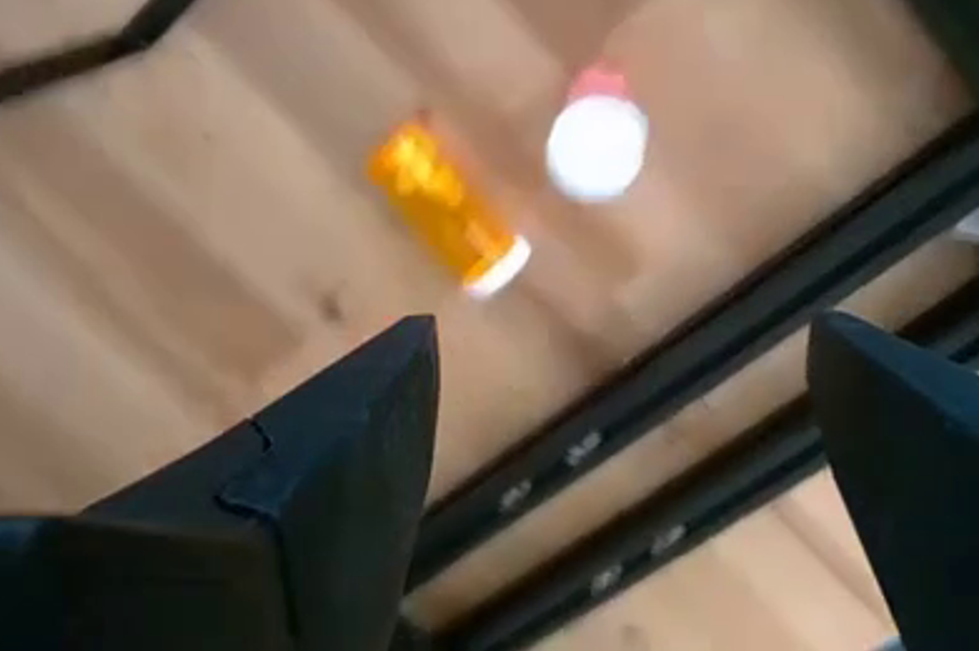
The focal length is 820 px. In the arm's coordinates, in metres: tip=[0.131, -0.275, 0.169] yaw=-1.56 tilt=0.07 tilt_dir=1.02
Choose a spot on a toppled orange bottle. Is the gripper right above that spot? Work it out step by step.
Toppled orange bottle: at (439, 206)
Going straight down, the gripper lands at: (624, 134)
Gap right in the image ≈ -0.062 m
Gap up in the image ≈ -0.038 m
Image right, in the arm's axes = (cos(yaw), sin(yaw)) = (cos(-1.56), sin(-1.56)) = (0.011, -1.000)
Image up, in the arm's axes = (-sin(yaw), cos(yaw)) = (1.000, 0.011)
Move = gap right * image right + gap up * image up = -0.062 * (0.011, -1.000) + (-0.038) * (1.000, 0.011) = (-0.039, 0.062) m
New position = tip + move = (0.131, -0.275) + (-0.039, 0.062) = (0.092, -0.213) m
Length of the move = sqrt((-0.039)^2 + 0.062^2) = 0.073 m
Lined up (within 0.02 m)? 0.073 >= 0.02, so no
